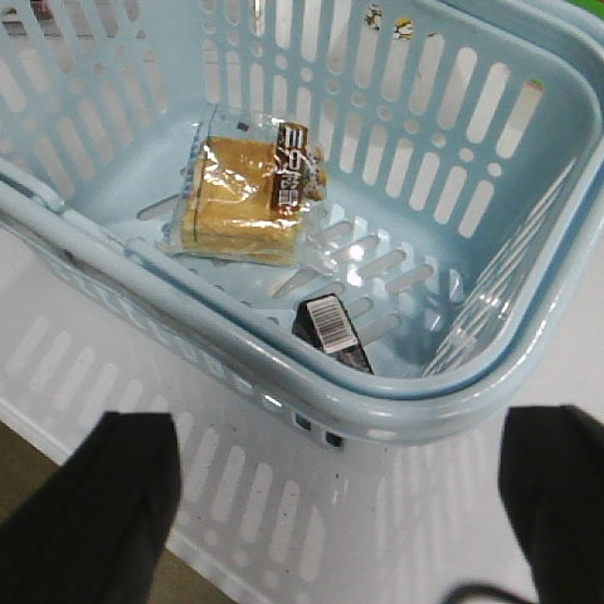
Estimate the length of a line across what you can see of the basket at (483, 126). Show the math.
Physical size ≈ 22.6 cm
Edge pixels: (3, 223), (603, 223)
Size in the image = 603 − 3 = 600 px
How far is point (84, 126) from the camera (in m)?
0.398
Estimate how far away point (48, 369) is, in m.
0.388
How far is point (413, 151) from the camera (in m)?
0.392
